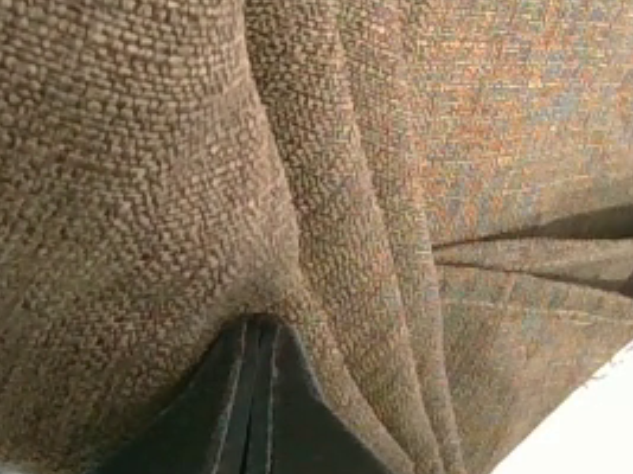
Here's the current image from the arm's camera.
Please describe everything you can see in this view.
A brown woven fabric fills most of the view, with soft folds running down through it and more creases at the right. A dark, tapered gripper tip with ridges along it reaches in from the bottom edge. A bright white area shows in the bottom right corner.
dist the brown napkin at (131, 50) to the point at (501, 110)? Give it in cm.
About 10.9 cm.
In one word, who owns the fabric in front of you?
Unknown
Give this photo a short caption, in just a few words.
Close-up of folded brown fabric
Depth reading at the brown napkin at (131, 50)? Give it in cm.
Depth: 8.8 cm.
